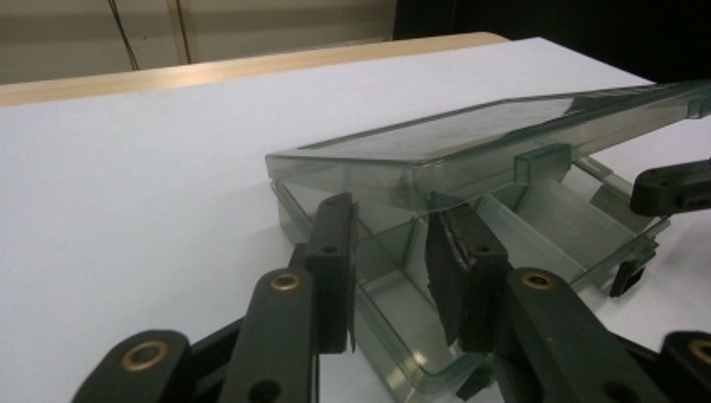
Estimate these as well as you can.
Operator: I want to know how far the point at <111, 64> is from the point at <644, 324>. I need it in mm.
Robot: ~1467 mm
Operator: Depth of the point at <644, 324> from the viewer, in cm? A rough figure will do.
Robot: ~20 cm
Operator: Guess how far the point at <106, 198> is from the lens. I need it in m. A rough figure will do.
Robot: ~0.23 m
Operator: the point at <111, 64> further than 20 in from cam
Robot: yes
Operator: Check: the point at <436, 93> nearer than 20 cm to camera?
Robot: no
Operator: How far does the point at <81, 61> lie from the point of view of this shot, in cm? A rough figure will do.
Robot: ~112 cm
